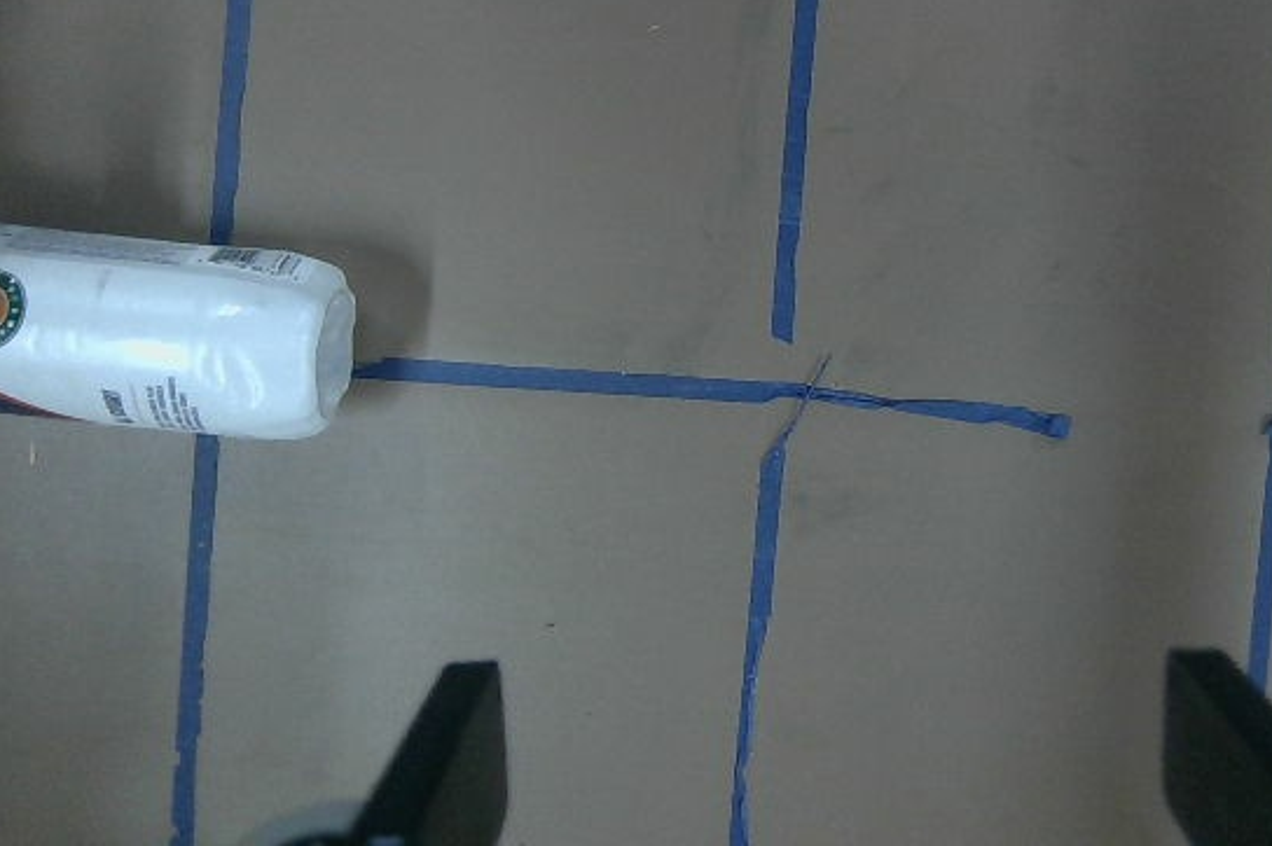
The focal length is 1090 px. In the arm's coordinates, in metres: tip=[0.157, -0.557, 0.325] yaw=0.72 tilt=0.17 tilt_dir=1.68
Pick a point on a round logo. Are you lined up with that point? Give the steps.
Round logo: pixel (5, 286)
Going straight down, the gripper lands at: (710, 442)
Offset right in the picture ≈ -0.258 m
Offset up in the picture ≈ 0.071 m
Picture right, in the arm's axes = (cos(yaw), sin(yaw)) = (cos(0.72), sin(0.72)) = (0.752, 0.659)
Picture up, in the arm's axes = (-sin(yaw), cos(yaw)) = (-0.659, 0.752)
Move = offset right · picture right + offset up · picture up = -0.258 · (0.752, 0.659) + 0.071 · (-0.659, 0.752) = (-0.241, -0.117) m
Goal = tip + move = (0.157, -0.557) + (-0.241, -0.117) = (-0.084, -0.674) m
Length of the move = √((-0.241)² + (-0.117)²) = 0.268 m
Lined up (within 0.02 m)? 0.268 ≥ 0.02, so no
